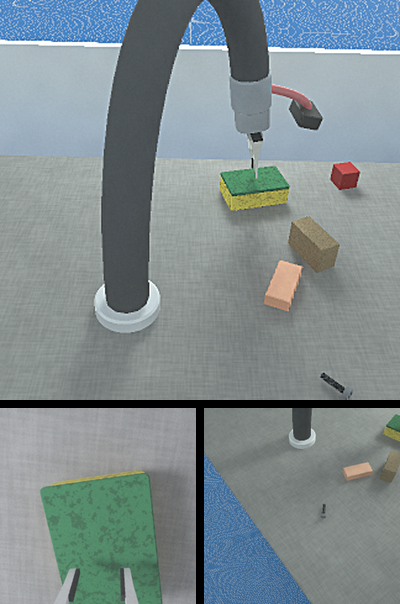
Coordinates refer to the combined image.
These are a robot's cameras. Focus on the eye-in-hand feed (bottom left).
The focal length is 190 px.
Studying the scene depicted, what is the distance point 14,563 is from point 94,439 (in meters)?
0.134

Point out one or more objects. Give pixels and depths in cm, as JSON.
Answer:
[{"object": "sponge", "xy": [105, 535], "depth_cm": 12.7}]

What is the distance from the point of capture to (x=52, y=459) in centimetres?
15.8

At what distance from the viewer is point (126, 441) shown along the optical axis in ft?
0.485

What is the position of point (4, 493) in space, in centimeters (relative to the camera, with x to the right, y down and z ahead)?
(-7.8, -1.0, 17.0)

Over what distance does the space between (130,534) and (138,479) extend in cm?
3.6

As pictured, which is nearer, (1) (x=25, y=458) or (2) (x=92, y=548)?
(2) (x=92, y=548)

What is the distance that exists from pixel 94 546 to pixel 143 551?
3.4 centimetres

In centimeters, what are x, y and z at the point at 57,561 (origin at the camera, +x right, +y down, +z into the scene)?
(-2.8, 3.9, 13.6)

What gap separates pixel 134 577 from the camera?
0.132 meters

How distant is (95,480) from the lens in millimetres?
120

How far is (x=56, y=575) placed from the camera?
0.602ft

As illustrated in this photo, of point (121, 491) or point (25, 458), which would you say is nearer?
point (121, 491)

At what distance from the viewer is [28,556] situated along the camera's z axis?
182mm

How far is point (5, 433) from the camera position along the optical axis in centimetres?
15.8

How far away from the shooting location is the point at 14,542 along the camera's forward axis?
180 millimetres

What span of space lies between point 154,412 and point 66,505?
0.314ft
